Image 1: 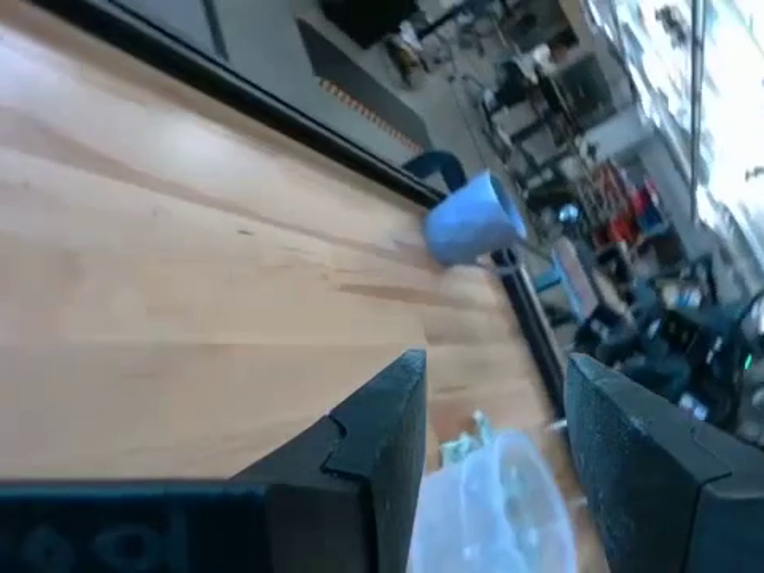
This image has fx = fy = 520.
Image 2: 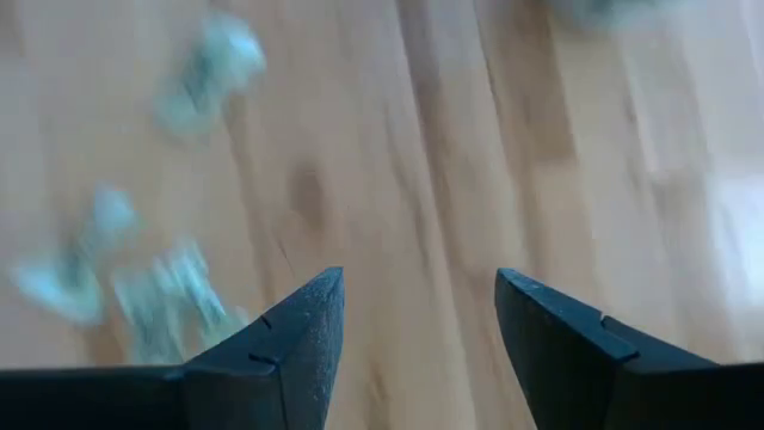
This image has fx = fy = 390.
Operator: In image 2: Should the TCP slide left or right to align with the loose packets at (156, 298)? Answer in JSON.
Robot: {"result": "left"}
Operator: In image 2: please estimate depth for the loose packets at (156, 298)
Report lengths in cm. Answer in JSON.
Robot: {"result_cm": 18.3}
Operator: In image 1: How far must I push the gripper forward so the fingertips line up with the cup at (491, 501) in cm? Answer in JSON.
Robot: {"result_cm": 14.6}
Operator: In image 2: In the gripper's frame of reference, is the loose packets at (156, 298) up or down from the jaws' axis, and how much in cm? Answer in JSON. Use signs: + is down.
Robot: {"down_cm": 4.5}
